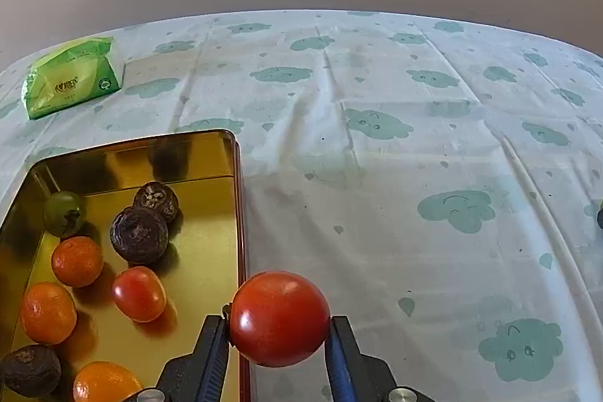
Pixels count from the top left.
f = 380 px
Query: If a depth map placed the red tomato at x=278, y=316 at the distance where the green tissue pack really is, would the mapped distance for the red tomato at x=278, y=316 be too low or too high?
Result: too high
Query: Is the pixel column number of the orange fruit at x=47, y=313 higher than that of the image's centre column?
Result: no
Query: If you read the image row by row starting at the top edge, which of the green tissue pack or the orange fruit at x=47, y=313 comes up first?
Result: the green tissue pack
Query: If a camera's view just spans the orange fruit at x=47, y=313, would the green tissue pack at that same distance fit inside it too?
Result: no
Query: After rotating the image 360 degrees, is the green tissue pack on the right or left of the red tomato at x=278, y=316?
Result: left
Query: A person faces the camera. To push the green tomato at x=64, y=219 toward the red tomato at x=278, y=316, which way should they slide it, their right or left?
Result: left
